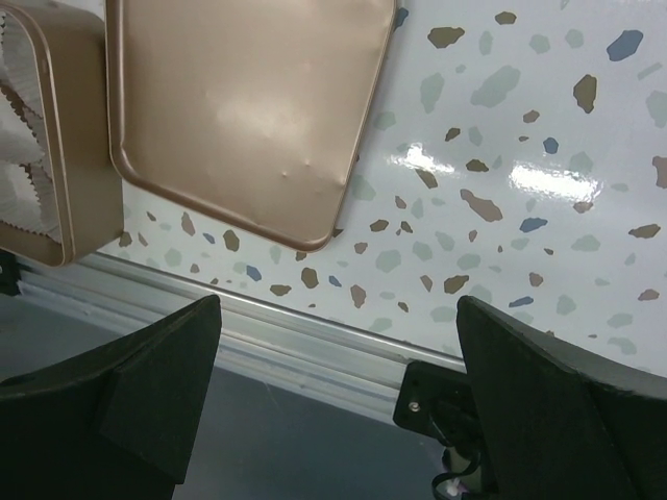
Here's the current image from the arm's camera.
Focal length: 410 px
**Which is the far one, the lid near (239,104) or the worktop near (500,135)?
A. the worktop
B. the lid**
B

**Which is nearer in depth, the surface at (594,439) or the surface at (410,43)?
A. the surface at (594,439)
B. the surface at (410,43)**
A

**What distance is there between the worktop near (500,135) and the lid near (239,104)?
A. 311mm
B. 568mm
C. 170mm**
C

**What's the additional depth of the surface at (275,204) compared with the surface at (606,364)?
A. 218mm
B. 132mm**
A

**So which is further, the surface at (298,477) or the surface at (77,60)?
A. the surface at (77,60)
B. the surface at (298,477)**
B

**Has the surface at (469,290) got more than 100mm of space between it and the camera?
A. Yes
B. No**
A

